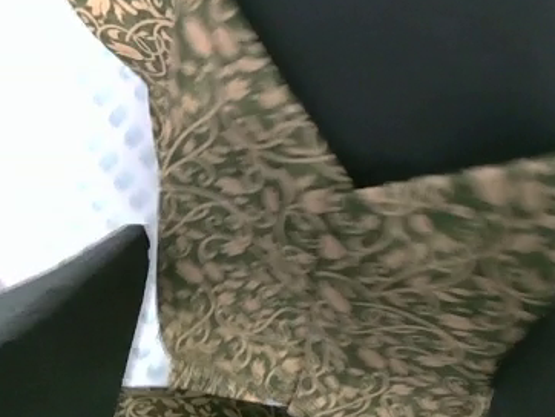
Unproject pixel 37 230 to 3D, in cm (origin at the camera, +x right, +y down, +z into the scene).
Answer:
(-9.8, 0.8, 25.0)

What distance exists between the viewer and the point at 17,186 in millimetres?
248

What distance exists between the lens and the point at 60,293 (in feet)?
0.336

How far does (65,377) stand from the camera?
0.105 m

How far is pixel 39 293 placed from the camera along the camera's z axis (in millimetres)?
102

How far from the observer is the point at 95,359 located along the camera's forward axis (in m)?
0.118

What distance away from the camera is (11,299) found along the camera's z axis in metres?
0.099

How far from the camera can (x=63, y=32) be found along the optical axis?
0.221 metres

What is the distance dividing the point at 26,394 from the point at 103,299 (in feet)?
0.103

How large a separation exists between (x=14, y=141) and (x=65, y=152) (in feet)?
0.079

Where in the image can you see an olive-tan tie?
(324, 302)

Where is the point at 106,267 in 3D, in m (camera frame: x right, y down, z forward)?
(-0.035, 0.012, 0.123)

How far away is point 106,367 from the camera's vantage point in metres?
0.124
